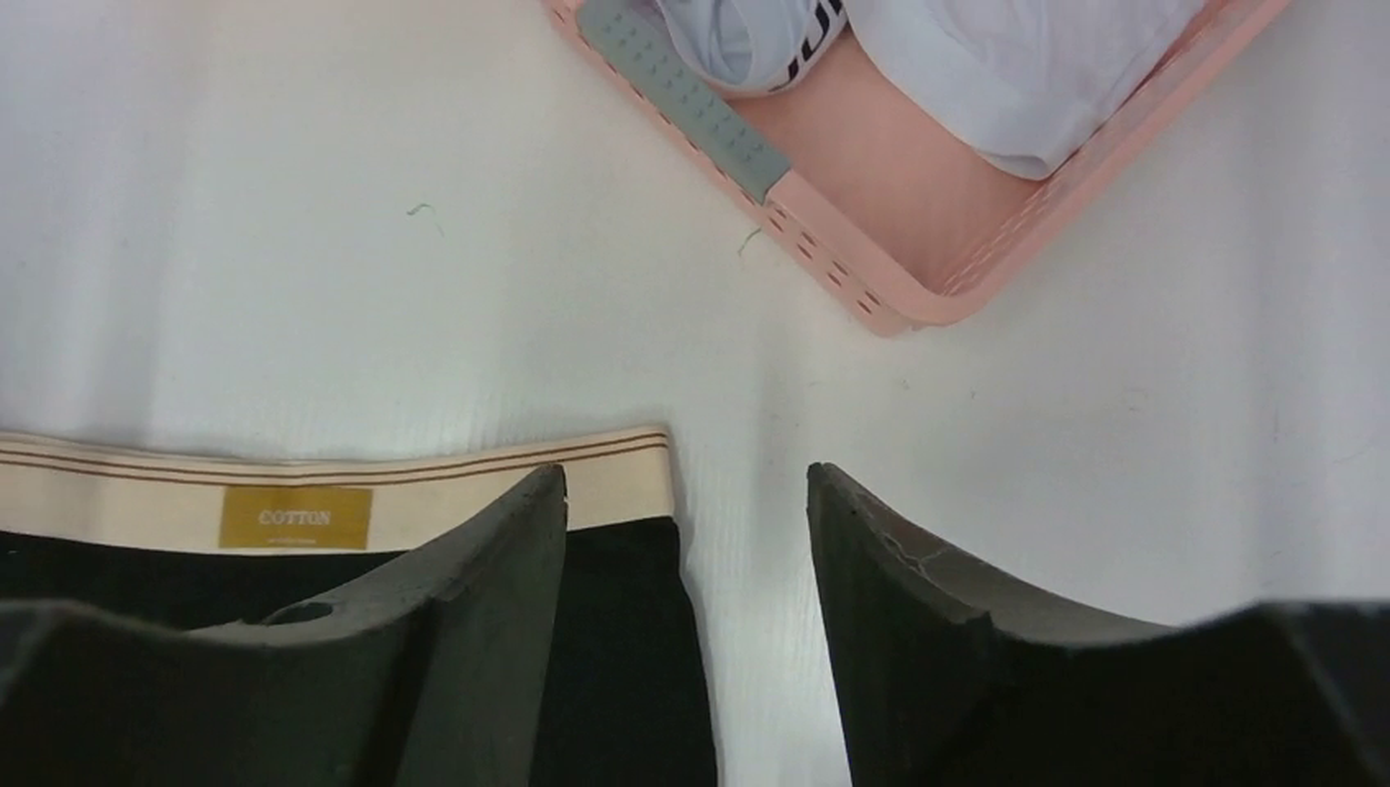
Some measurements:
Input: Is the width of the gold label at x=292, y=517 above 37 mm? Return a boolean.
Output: False
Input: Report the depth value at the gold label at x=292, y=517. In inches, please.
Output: 10.5 in
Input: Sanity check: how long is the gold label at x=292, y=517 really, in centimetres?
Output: 5.8 cm
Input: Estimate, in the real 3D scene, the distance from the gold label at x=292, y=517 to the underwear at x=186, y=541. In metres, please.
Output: 0.043 m
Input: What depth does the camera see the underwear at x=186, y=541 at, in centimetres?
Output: 26.7 cm
